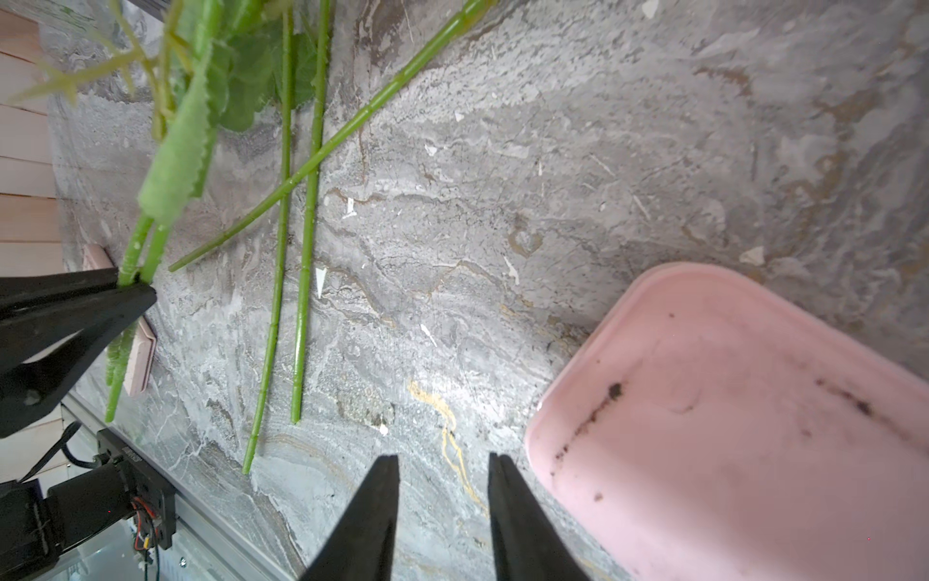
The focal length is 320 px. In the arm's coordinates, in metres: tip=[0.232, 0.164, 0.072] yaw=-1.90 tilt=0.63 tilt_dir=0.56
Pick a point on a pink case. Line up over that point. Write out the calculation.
Pink case: pixel (727, 436)
Spot straight below the gripper: (518, 391)
Gap right in the picture ~ 0.070 m
Gap up in the picture ~ 0.012 m (measured in the arm's xy plane; from this camera angle, the point appears below the landing spot)
Picture right, in the arm's axes = (cos(yaw), sin(yaw)) = (cos(-1.90), sin(-1.90)) = (-0.323, -0.946)
Picture up, in the arm's axes = (-sin(yaw), cos(yaw)) = (0.946, -0.323)
Move = gap right * picture right + gap up * picture up = 0.070 * (-0.323, -0.946) + 0.012 * (0.946, -0.323) = (-0.011, -0.070) m
Goal = tip + move = (0.232, 0.164) + (-0.011, -0.070) = (0.221, 0.094) m
Length of the move = sqrt((-0.011)**2 + (-0.070)**2) = 0.071 m
Already lined up (within 0.02 m)? 0.071 >= 0.02, so no
